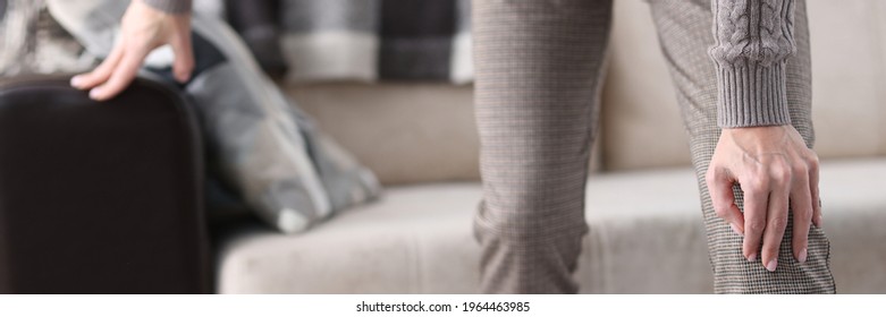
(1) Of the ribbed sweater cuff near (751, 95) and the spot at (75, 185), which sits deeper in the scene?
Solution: the spot at (75, 185)
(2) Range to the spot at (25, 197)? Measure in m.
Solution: 1.99 m
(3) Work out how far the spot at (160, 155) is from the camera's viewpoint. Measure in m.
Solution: 2.03 m
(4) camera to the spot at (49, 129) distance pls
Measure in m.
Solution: 1.97 m
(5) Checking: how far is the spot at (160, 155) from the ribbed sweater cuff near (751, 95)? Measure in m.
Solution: 1.01 m
